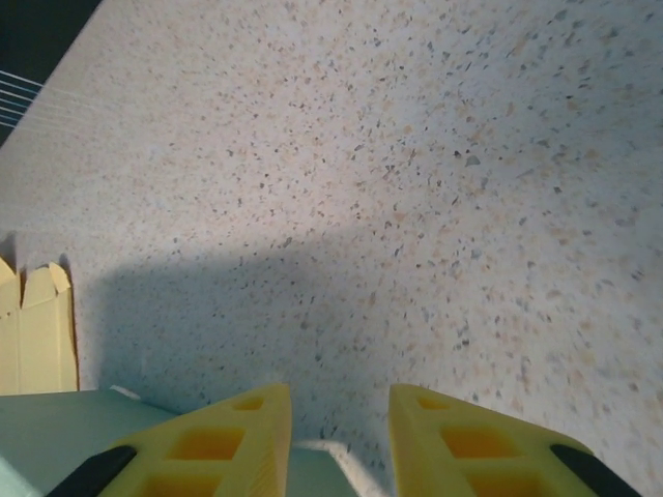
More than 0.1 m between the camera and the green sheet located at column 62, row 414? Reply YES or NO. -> YES
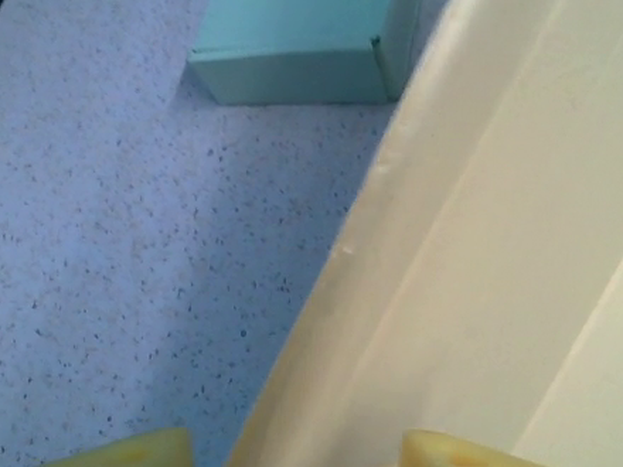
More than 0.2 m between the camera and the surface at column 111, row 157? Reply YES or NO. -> YES
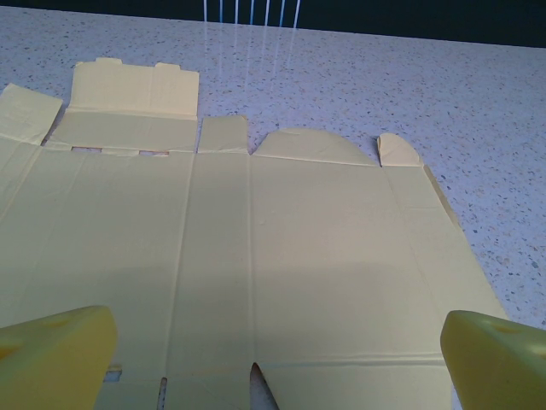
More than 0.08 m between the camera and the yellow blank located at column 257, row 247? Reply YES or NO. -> YES
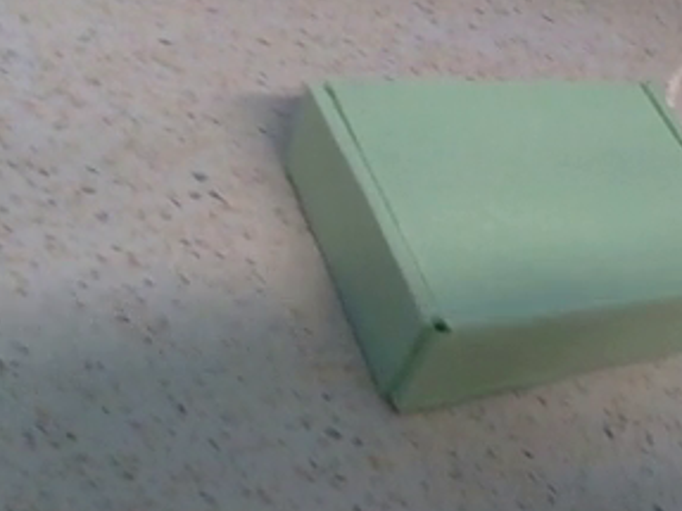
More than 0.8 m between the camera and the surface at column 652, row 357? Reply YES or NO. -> NO
